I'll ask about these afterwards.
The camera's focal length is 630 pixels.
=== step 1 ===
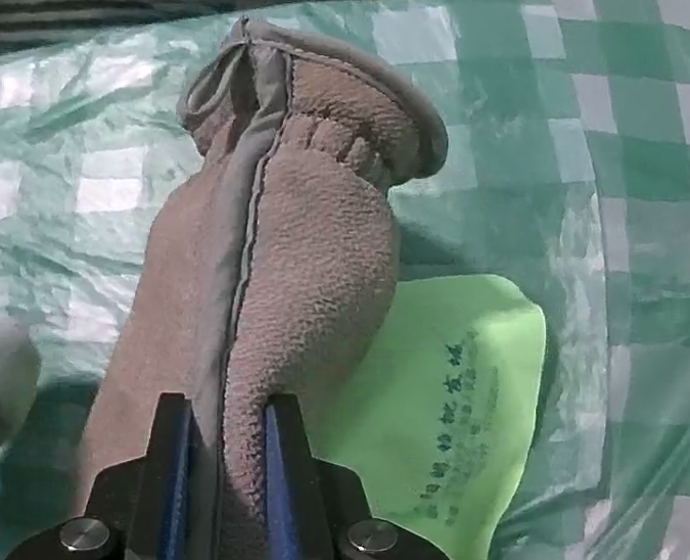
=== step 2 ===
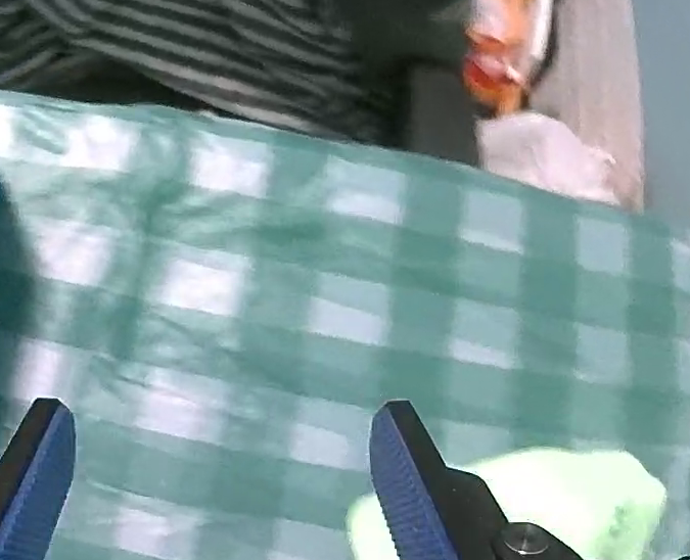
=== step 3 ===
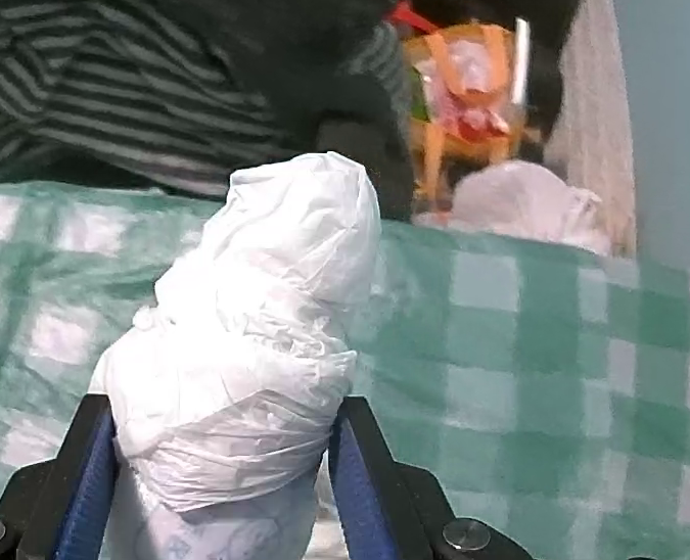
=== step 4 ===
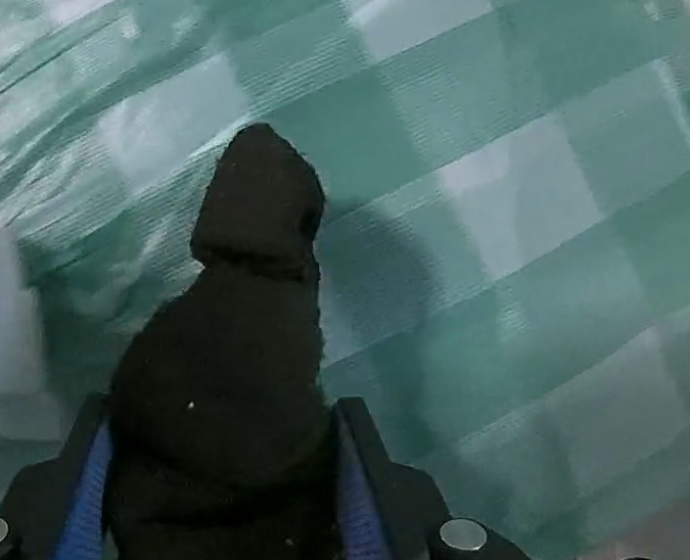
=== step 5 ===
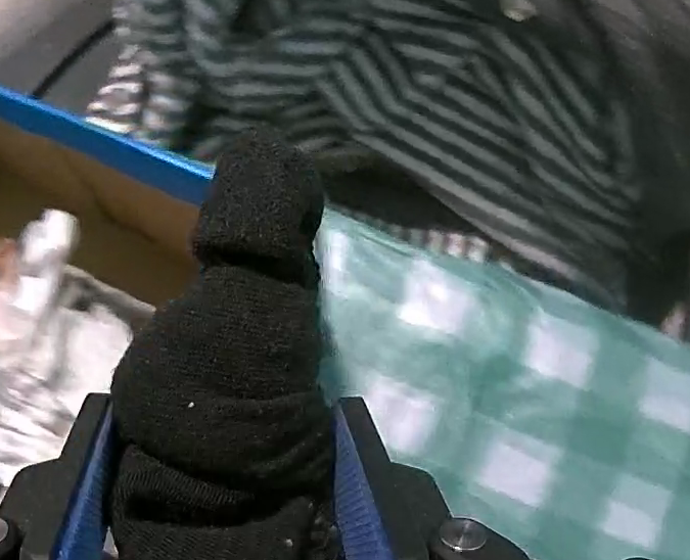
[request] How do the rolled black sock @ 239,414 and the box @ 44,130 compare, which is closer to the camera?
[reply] The rolled black sock is nearer.
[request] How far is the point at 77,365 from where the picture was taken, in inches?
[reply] Somewhere near 8.0in.
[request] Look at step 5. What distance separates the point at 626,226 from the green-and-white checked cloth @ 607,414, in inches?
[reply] That's roughly 9.7in.
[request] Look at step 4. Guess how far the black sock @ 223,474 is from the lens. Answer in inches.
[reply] Somewhere near 3.9in.
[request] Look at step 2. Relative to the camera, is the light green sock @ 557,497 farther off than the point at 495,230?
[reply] nope
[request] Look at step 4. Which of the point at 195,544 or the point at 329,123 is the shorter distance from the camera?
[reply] That's the point at 195,544.
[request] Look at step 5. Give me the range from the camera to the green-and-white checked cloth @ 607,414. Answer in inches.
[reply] That's 11.5in.
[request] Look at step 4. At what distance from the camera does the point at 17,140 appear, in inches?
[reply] Approximately 5.7in.
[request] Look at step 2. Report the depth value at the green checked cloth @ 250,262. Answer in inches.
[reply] Somewhere near 11.8in.
